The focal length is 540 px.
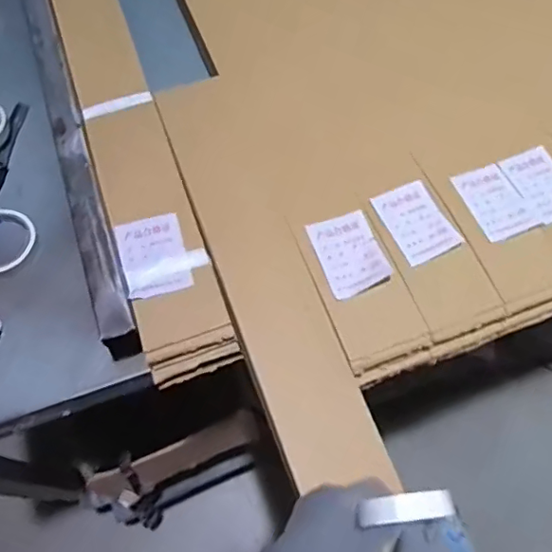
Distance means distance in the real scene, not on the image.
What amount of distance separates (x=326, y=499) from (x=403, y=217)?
340mm

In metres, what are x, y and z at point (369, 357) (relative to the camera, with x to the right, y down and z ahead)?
(0.105, 0.089, 0.614)

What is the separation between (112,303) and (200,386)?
410 mm

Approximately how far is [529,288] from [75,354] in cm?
53.7

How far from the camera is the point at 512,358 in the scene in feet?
4.86

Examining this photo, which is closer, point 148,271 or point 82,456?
point 148,271

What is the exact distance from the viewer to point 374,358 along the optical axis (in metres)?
0.62

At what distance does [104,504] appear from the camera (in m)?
1.22

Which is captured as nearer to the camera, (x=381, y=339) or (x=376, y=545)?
(x=376, y=545)

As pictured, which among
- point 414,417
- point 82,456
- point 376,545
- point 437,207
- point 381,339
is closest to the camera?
point 376,545

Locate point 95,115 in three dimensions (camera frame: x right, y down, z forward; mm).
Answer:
(-251, -225, 735)

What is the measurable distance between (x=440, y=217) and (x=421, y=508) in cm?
35.0

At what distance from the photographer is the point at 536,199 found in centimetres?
69.0

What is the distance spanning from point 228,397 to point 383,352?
42.9cm

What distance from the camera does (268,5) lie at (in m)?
0.83

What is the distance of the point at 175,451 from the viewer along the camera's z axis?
38.63 inches

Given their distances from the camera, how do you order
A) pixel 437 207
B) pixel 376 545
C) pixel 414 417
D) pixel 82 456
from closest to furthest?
pixel 376 545
pixel 437 207
pixel 82 456
pixel 414 417

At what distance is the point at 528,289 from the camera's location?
0.64m

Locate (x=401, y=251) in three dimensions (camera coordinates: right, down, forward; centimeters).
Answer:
(15.3, -3.1, 65.2)

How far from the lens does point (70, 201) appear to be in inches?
25.38

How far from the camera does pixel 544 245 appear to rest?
667 millimetres

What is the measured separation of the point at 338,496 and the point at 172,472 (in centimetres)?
61.2
